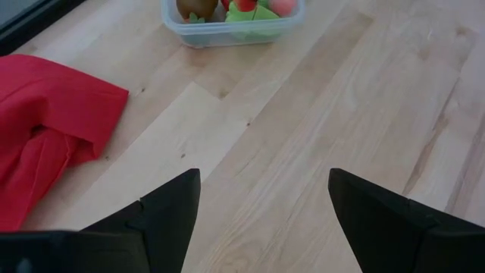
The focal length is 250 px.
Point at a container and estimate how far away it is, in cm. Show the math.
Location: (209, 34)
Edges: (165, 24), (295, 24)
Apparent size = 295 - 165 = 130 px
Real size ≈ 15.4 cm
Depth = focal length * real size / apparent size = 250 * 15.4 / 130 = 29.6 cm
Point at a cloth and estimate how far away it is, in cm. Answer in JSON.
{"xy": [61, 106], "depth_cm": 24.1}
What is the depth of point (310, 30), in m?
0.353
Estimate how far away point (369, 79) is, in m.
0.329
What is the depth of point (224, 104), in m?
0.304
